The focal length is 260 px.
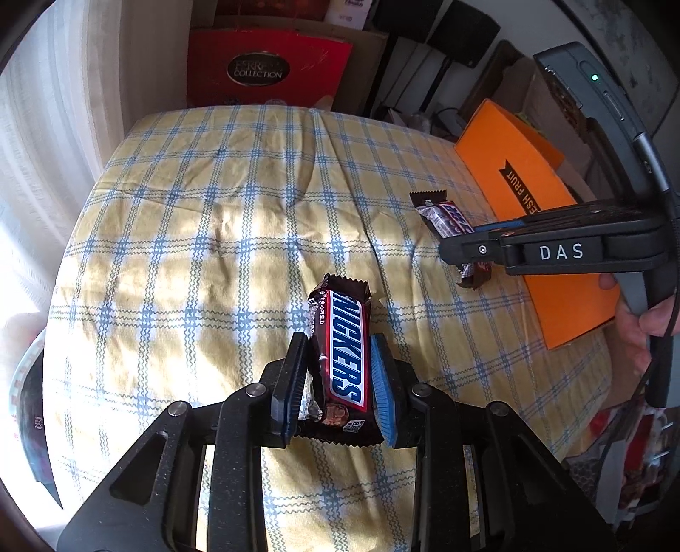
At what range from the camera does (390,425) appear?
0.070 meters

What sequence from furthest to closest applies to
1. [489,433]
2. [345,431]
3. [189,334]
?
[189,334]
[345,431]
[489,433]

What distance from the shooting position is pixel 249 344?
0.398 ft

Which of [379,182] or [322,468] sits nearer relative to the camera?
[322,468]

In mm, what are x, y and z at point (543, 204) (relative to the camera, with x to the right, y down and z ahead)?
(191, -64, 181)

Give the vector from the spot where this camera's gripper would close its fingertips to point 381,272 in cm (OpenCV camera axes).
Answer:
(2.9, -3.6, 3.7)

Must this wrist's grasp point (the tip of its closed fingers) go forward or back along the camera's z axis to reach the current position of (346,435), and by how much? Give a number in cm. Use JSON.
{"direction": "back", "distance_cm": 3.7}

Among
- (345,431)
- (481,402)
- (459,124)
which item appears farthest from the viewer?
(459,124)

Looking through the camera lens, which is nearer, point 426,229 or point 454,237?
point 454,237

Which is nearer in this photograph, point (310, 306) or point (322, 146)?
point (310, 306)

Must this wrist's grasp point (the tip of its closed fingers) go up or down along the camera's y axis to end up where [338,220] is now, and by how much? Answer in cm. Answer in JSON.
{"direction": "up", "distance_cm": 7.2}

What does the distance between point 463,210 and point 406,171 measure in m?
0.068

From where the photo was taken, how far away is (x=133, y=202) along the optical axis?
0.462ft

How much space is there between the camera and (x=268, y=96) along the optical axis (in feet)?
1.368

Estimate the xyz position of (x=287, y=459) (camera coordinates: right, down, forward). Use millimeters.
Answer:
(-23, 85, 96)

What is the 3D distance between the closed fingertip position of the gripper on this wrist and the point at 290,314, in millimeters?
28

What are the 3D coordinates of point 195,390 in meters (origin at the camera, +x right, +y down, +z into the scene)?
(-0.067, 0.055, 0.102)

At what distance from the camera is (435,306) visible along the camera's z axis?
0.163 metres

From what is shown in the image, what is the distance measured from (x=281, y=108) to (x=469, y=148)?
23.8 centimetres

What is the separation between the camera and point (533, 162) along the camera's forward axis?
0.607 ft

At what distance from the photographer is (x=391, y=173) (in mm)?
230

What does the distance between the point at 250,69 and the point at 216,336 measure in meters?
0.480

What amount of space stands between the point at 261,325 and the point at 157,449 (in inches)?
3.31

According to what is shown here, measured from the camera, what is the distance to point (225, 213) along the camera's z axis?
0.516ft

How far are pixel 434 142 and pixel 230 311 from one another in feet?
1.041

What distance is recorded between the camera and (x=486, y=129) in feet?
0.807

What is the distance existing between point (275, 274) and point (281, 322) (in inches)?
1.10
